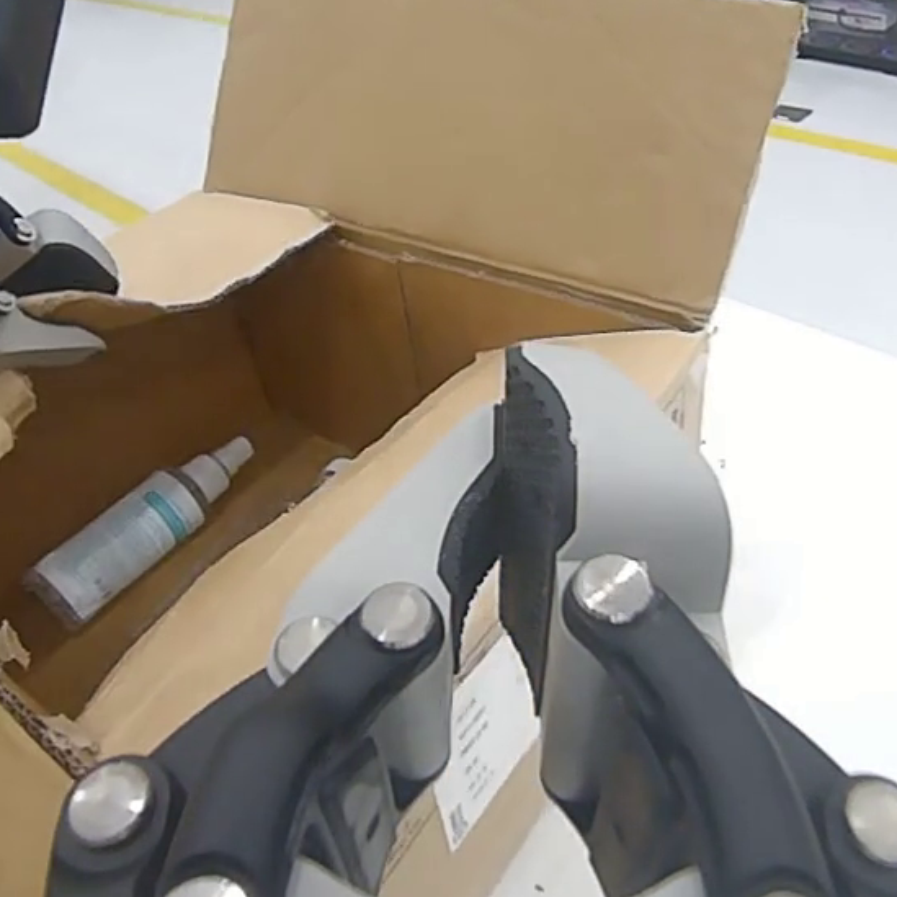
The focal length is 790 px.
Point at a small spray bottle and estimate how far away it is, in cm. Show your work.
Position in the image: (139, 526)
Edges: (48, 605), (246, 439)
Apparent size = √((246 − 48)² + (605 − 439)²) = 258 px
True size ≈ 12.7 cm
Depth = focal length × true size ÷ apparent size = 790 × 12.7 ÷ 258 = 38.9 cm
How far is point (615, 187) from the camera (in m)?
0.326
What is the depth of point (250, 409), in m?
0.458
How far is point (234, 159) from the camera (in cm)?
41.8
